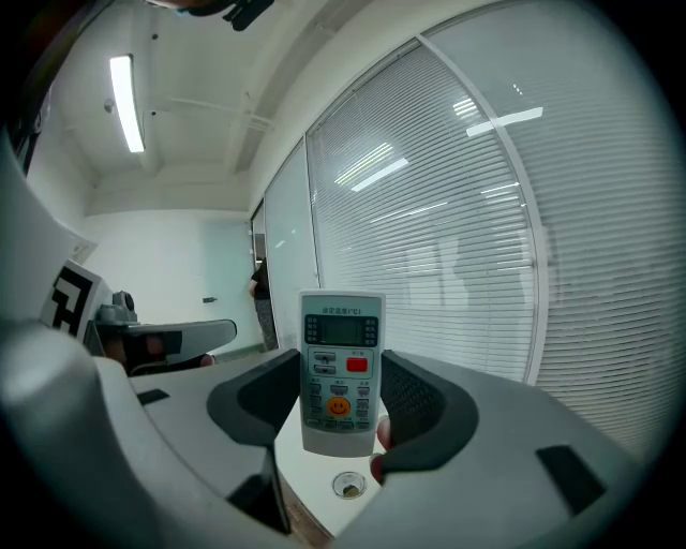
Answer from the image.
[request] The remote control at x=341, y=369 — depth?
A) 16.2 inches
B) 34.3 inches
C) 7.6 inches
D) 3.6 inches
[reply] D) 3.6 inches
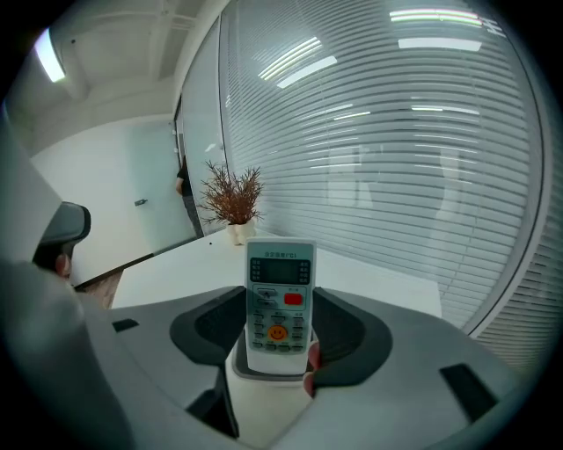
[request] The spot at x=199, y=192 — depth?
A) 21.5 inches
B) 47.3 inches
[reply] B) 47.3 inches
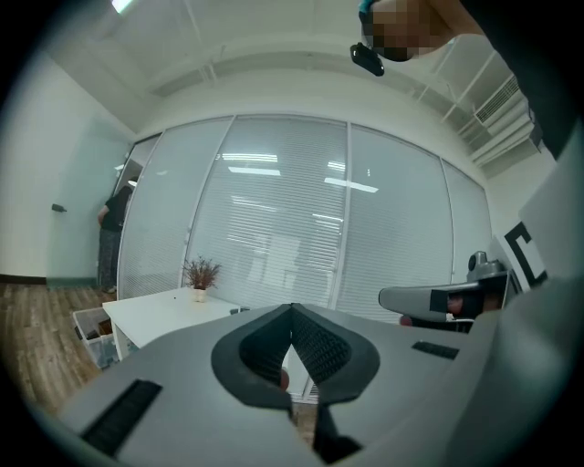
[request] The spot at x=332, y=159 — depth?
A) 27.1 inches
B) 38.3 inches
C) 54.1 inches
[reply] B) 38.3 inches
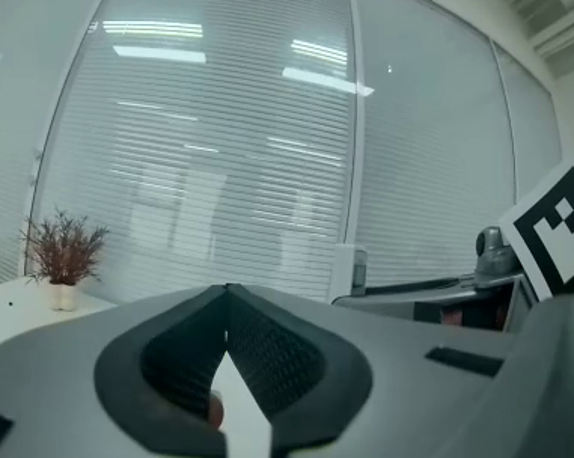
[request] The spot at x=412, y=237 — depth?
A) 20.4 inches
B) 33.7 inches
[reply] B) 33.7 inches
